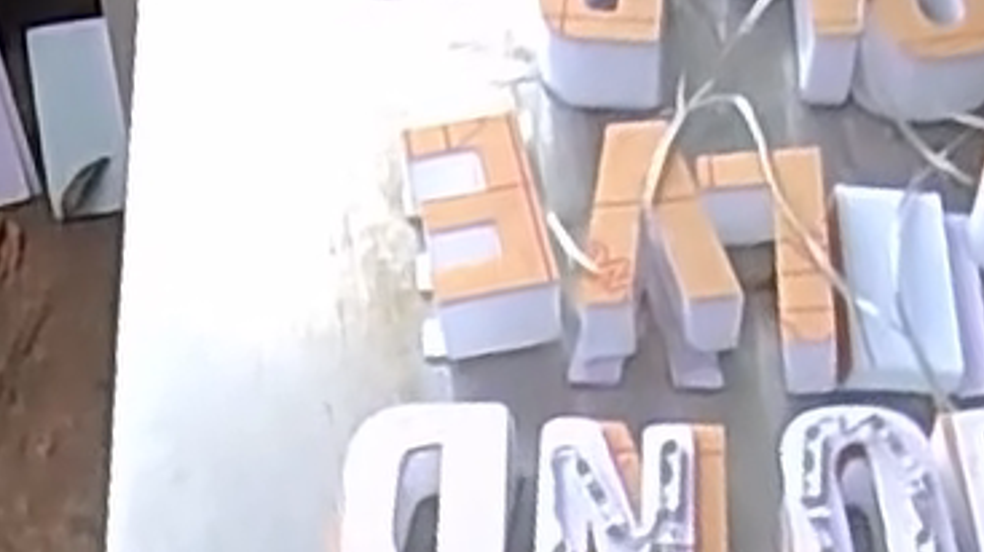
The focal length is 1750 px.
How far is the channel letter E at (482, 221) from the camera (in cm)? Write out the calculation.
Endpoints: (468, 117), (498, 354)
Real size ~ 9.3 cm
Size in pixels = sqrt((498 - 468)**2 + (354 - 117)**2) = 239 px
Depth = focal length * real size / size in pixels = 1750 * 9.3 / 239 = 68.1 cm
